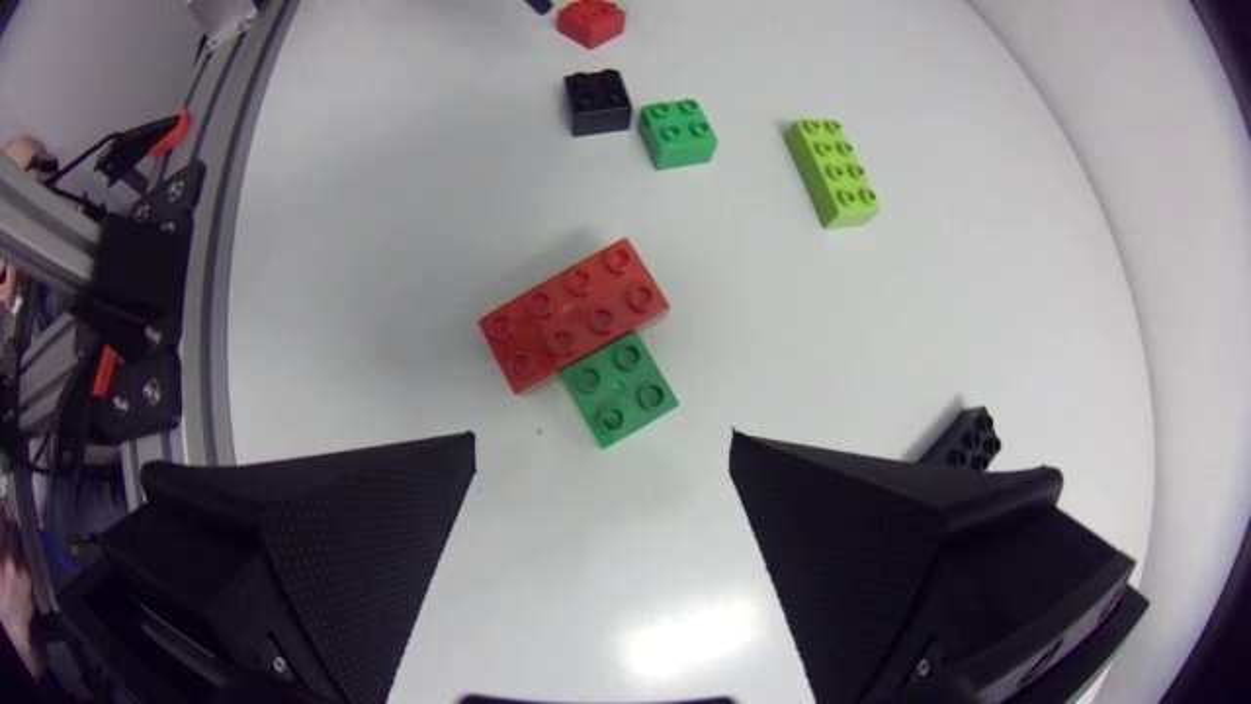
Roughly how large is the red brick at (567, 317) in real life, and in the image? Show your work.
Physical span ~ 6.2 cm
Edge pixels: (495, 358), (647, 273)
Apparent span = sqrt((647 - 495)**2 + (358 - 273)**2) = 174 px
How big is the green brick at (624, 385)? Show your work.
Physical span ~ 3.2 cm
Edge pixels: (581, 411), (658, 366)
Apparent span = sqrt((658 - 581)**2 + (411 - 366)**2) = 89 px
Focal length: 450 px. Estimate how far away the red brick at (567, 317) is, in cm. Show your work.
Depth = focal length * physical span / apparent span = 450 * 6.2 / 174 = 16.0 cm
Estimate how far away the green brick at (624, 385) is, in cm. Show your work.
Depth = focal length * physical span / apparent span = 450 * 3.2 / 89 = 16.2 cm
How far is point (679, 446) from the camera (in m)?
0.187
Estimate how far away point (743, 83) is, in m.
0.244
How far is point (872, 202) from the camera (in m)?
0.200
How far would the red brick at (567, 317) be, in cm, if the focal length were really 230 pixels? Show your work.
Depth = focal length * physical span / apparent span = 230 * 6.2 / 174 = 8.2 cm
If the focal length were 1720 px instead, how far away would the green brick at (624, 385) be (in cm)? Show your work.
Depth = focal length * physical span / apparent span = 1720 * 3.2 / 89 = 61.8 cm
